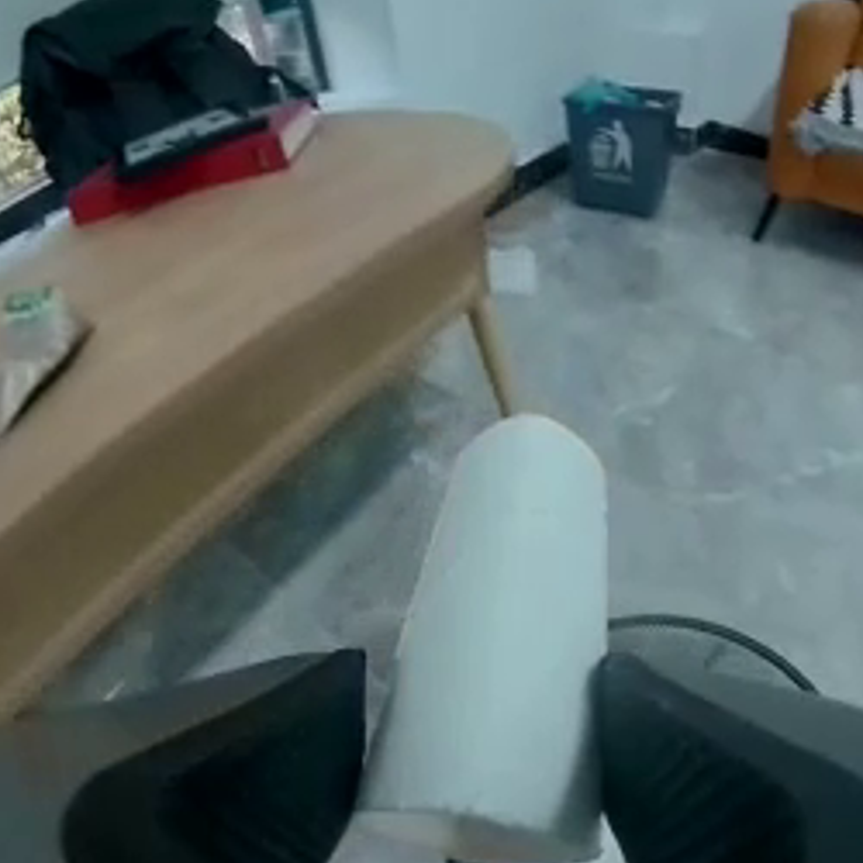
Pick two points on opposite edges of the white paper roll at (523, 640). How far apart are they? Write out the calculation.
Actual span ≈ 4.0 cm
Endpoints: (400, 636), (600, 643)
Apparent span = √((600 − 400)² + (643 − 636)²) = 200 px
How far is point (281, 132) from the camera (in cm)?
42.4
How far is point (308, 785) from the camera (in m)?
0.072
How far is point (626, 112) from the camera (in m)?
1.065
